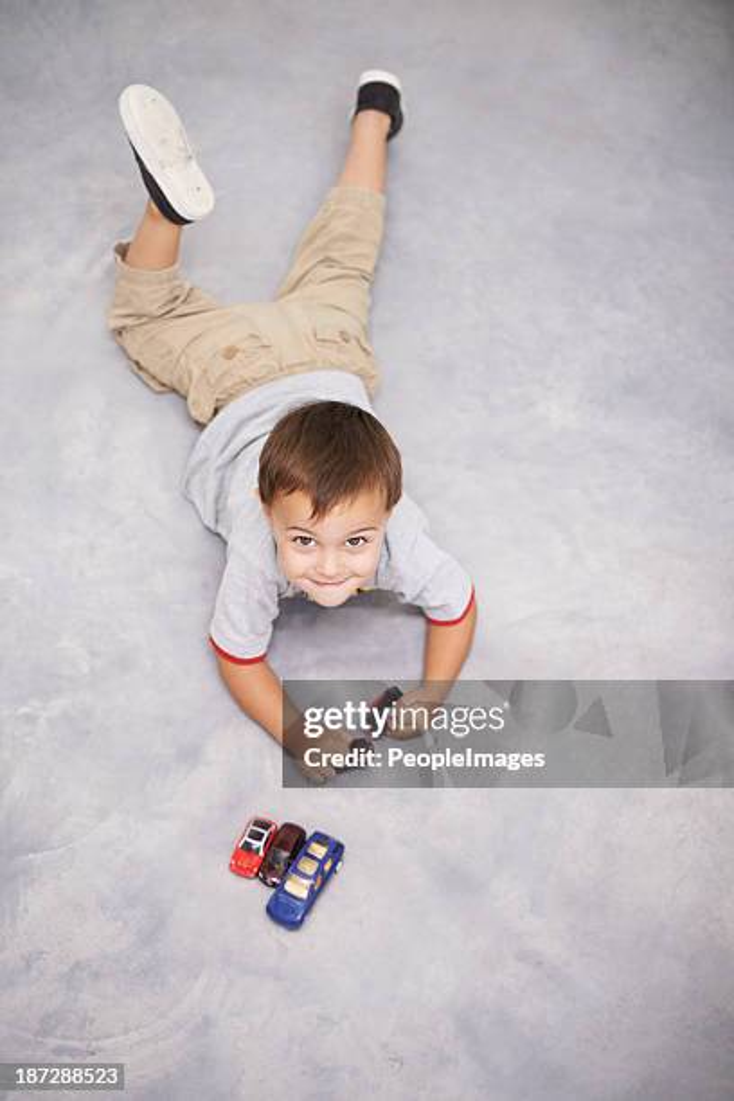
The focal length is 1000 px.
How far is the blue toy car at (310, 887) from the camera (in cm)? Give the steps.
Opposite edges: (333, 837), (277, 925)
Physical size ≈ 10.3 cm
Size in the image = √((333 − 277)² + (925 − 837)²) = 104 px
Depth = focal length × physical size / size in the image = 1000 × 10.3 / 104 = 99.0 cm
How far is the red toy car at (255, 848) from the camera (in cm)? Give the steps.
Opposite edges: (263, 817), (240, 877)
Physical size ≈ 6.5 cm
Size in the image = √((263 − 240)² + (877 − 817)²) = 64 px
Depth = focal length × physical size / size in the image = 1000 × 6.5 / 64 = 101.6 cm
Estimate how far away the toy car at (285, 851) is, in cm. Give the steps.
Opposite edges: (297, 824), (261, 882)
Physical size ≈ 6.9 cm
Size in the image = √((297 − 261)² + (882 − 824)²) = 68 px
Depth = focal length × physical size / size in the image = 1000 × 6.9 / 68 = 101.5 cm
